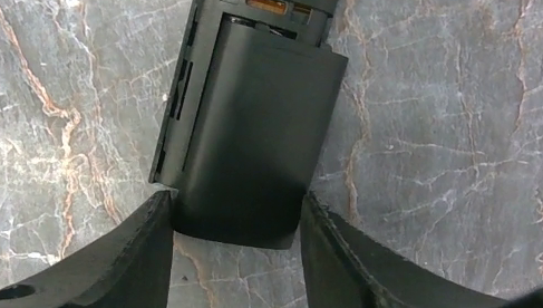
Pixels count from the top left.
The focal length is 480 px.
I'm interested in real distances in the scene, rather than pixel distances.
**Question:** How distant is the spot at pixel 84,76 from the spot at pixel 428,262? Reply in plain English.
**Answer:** Between the spot at pixel 428,262 and the spot at pixel 84,76, the distance is 12.7 centimetres.

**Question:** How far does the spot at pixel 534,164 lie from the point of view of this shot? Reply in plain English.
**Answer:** In camera coordinates, the spot at pixel 534,164 has a depth of 16.2 centimetres.

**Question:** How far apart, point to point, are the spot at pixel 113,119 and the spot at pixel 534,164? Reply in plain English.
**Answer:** Between the spot at pixel 113,119 and the spot at pixel 534,164, the distance is 13.6 centimetres.

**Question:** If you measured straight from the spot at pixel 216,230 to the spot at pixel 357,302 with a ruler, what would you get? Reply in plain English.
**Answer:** The real-world distance between the spot at pixel 216,230 and the spot at pixel 357,302 is approximately 7.8 centimetres.

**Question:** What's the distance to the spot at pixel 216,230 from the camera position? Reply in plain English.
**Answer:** Looking through the camera, the spot at pixel 216,230 is about 14.0 centimetres away.

